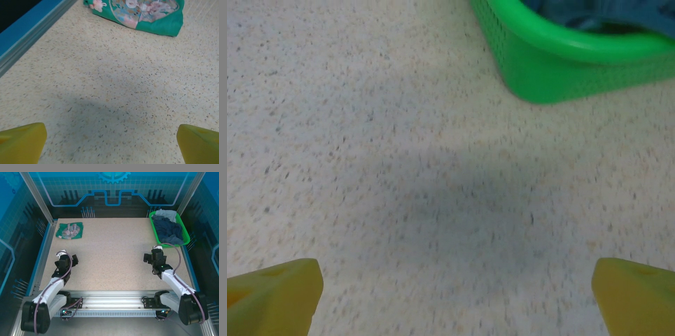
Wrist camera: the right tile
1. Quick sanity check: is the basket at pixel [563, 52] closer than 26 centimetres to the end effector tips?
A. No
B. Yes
B. Yes
